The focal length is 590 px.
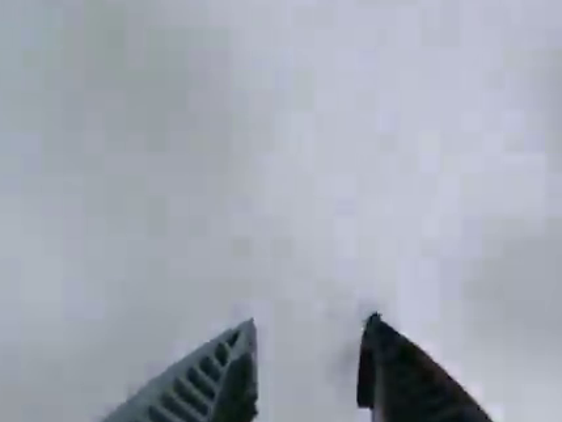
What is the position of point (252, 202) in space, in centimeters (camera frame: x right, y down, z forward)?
(-1.1, -0.3, 22.5)

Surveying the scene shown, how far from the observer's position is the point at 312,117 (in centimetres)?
22.0

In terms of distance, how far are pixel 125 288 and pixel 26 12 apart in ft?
0.384

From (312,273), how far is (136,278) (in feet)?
0.231

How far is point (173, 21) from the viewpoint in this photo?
0.231 meters

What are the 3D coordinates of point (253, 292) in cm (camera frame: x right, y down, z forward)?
(-1.1, 3.1, 22.5)

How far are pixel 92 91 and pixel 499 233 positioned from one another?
16.4 cm

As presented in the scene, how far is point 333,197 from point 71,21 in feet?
0.409

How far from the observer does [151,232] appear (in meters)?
0.233

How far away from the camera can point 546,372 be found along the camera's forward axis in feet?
0.667

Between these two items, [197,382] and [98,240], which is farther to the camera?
[98,240]

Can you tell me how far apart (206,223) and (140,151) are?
39mm

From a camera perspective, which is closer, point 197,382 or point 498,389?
point 197,382

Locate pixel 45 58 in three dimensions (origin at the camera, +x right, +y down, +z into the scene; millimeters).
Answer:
(-94, -60, 242)

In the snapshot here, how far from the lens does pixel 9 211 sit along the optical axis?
0.246 metres

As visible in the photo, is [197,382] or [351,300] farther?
[351,300]

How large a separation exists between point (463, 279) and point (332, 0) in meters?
0.111

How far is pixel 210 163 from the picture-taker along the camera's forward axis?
0.228 meters

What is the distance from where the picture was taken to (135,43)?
0.767ft

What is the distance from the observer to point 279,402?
22.3 cm

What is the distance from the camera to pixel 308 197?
220 millimetres
